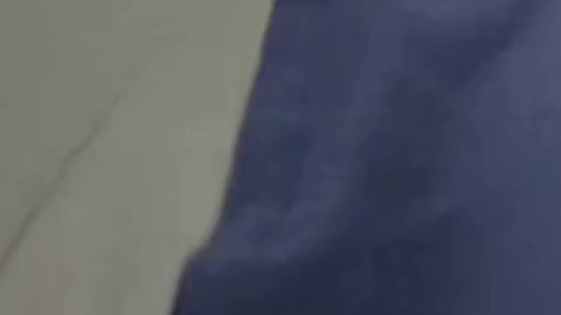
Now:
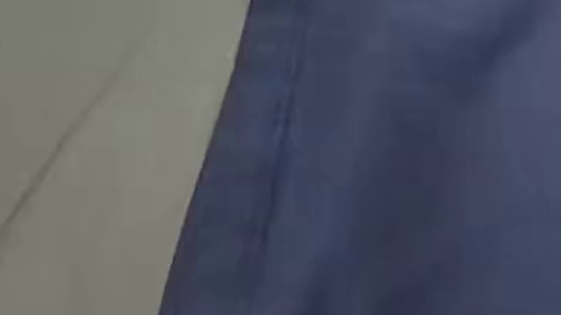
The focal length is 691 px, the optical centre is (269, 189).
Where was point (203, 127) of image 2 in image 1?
[234, 100]
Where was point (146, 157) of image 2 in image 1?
[183, 124]
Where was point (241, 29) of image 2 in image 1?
[267, 21]
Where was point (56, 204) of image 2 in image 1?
[102, 160]
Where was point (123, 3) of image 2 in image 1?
out of view
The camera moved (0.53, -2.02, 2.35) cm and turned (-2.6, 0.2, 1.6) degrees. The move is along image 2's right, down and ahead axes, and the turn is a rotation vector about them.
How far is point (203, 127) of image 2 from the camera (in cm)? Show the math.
Match in image 1: (234, 100)
Lens distortion: small
With the camera's turn undone = (234, 100) rotated by (2.6, -0.2, -1.6) degrees = (228, 69)
Parallax in y = 69 − 127 = -58 px
Pixels from centre = 69 − 189 = -120 px
Depth = (focal length × move down − pixels from centre × move ahead) / parallax = (691 × (-2.02) − (-120) × 2.35) / (-58) = (-1395.82 − (-282)) / (-58) = -1113.82 / (-58) = 19.2 cm
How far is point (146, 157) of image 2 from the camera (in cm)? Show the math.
Match in image 1: (183, 124)
Lens distortion: small
With the camera's turn undone = (183, 124) rotated by (2.6, -0.2, -1.6) degrees = (178, 95)
Parallax in y = 95 − 157 = -62 px
Pixels from centre = 95 − 189 = -94 px
Depth = (focal length × move down − pixels from centre × move ahead) / parallax = (691 × (-2.02) − (-94) × 2.35) / (-62) = (-1395.82 − (-220.9)) / (-62) = -1174.92 / (-62) = 19.0 cm
